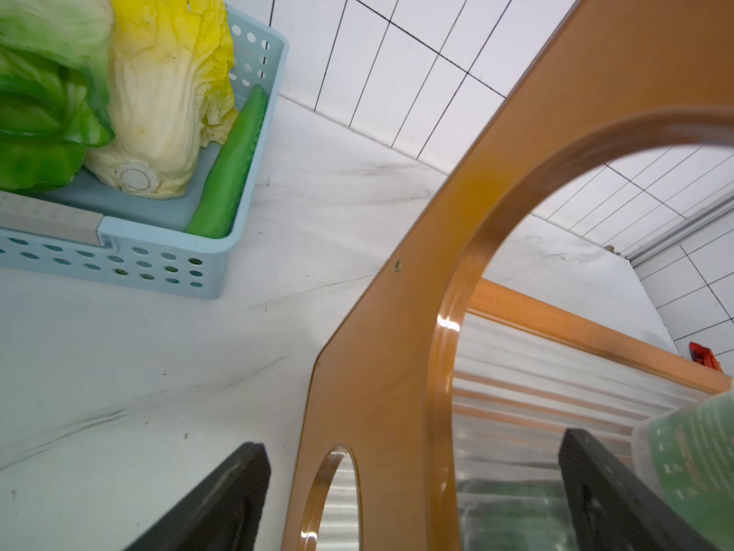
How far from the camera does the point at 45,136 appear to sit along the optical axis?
19.6 centimetres

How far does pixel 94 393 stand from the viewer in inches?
7.82

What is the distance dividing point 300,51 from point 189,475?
1.499 ft

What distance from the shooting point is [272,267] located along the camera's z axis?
0.972ft

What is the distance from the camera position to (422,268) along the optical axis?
0.401 ft

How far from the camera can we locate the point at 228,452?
8.32 inches

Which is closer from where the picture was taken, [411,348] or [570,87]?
[570,87]

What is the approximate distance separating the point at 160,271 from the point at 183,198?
100mm

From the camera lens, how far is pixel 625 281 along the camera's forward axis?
667 millimetres

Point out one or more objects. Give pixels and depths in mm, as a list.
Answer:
- green-based cup [722, 467]: 120 mm

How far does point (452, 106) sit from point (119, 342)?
19.20 inches

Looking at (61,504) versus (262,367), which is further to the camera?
(262,367)

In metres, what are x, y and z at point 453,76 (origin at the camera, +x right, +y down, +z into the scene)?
(0.128, -0.273, 0.444)

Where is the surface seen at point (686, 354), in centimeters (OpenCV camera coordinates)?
(68.5, 15.8, 60.3)

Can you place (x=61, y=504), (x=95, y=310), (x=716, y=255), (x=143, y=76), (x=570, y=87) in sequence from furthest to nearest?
(x=716, y=255) > (x=143, y=76) > (x=95, y=310) > (x=61, y=504) > (x=570, y=87)

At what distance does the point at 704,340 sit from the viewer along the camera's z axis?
58.1cm

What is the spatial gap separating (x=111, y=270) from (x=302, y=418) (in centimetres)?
16.0

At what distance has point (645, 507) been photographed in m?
0.065
